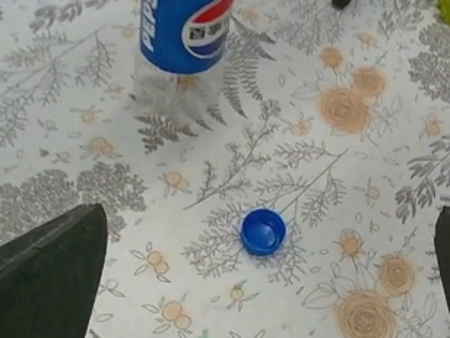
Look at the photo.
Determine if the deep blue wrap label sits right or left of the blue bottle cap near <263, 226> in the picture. Left.
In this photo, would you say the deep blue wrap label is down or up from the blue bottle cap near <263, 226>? Up.
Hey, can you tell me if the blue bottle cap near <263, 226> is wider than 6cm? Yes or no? No.
